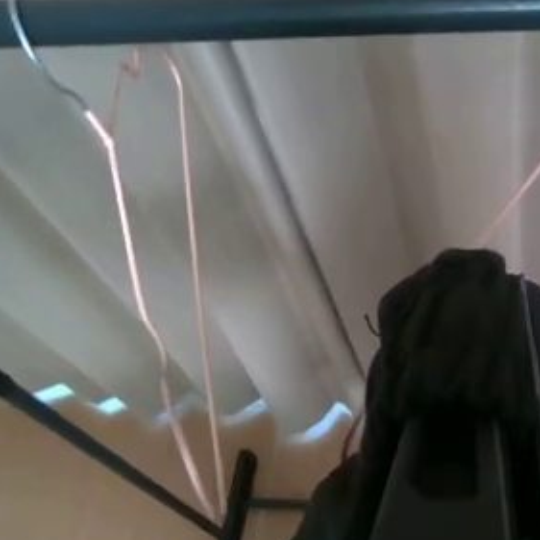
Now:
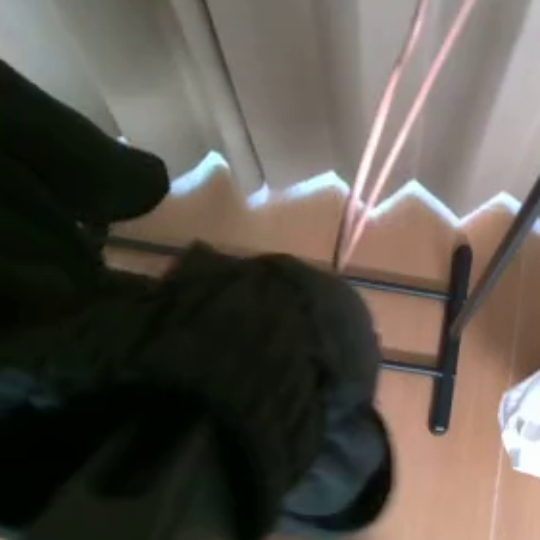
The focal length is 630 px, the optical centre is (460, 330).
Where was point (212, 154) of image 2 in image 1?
[337, 405]
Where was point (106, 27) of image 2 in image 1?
[253, 328]
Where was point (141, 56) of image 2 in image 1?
[279, 344]
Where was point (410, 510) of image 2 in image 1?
out of view
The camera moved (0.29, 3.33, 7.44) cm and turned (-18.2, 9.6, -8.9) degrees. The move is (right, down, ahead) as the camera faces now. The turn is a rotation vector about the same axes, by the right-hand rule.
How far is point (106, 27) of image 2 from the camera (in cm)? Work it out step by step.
Match in image 1: (253, 328)
Lens distortion: too large to triangulate
Depth by eye ≈ 92.3 cm
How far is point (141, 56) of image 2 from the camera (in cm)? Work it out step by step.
Match in image 1: (279, 344)
Lens distortion: too large to triangulate
Depth by eye ≈ 100.0 cm
